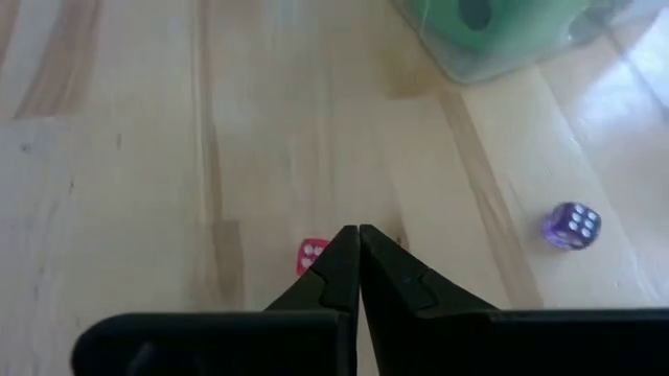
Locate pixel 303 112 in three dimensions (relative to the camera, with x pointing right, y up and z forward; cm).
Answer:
(-1.3, 3.4, 15.7)

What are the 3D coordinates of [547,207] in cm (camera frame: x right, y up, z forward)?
(8.9, -0.9, 14.0)

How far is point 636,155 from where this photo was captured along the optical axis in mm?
150

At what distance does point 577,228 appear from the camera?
124 millimetres

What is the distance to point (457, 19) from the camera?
6.06 inches

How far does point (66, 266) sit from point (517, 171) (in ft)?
0.61

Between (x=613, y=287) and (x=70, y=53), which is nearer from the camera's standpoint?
(x=613, y=287)

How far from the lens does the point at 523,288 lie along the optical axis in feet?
0.42

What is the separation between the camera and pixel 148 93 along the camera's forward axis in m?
0.16

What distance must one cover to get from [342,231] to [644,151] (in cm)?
14.9

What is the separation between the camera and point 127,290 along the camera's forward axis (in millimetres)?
125

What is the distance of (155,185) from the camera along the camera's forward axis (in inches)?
5.59

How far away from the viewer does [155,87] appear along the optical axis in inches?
6.39

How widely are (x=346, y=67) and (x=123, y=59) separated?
0.367ft

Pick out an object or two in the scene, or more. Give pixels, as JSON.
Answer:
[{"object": "tiny red die", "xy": [310, 254]}]

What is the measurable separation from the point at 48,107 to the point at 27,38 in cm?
4.9

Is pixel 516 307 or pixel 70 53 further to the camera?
pixel 70 53
